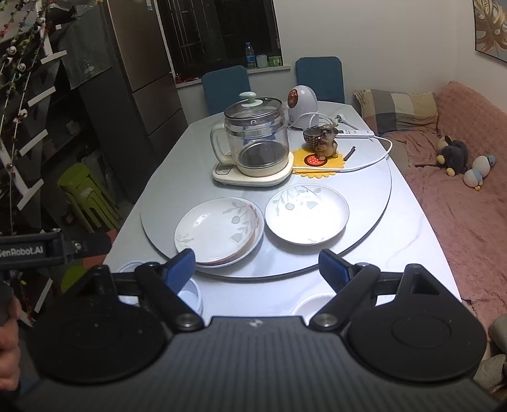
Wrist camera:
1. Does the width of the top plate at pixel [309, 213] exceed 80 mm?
yes
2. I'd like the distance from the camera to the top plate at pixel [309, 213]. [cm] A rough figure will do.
53 cm
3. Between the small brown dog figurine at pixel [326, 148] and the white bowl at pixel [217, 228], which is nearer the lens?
the white bowl
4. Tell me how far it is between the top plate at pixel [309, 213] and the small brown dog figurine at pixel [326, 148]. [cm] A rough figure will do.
24 cm
